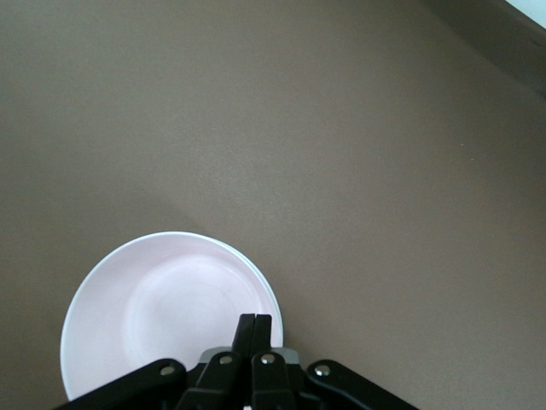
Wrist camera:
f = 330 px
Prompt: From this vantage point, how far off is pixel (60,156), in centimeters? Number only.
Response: 24

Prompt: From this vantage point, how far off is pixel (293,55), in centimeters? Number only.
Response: 26

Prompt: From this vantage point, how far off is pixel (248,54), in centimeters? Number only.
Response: 26

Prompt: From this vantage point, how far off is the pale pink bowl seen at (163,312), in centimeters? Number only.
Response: 22

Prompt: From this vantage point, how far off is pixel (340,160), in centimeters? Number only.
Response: 25

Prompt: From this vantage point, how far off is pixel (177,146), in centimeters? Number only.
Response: 24

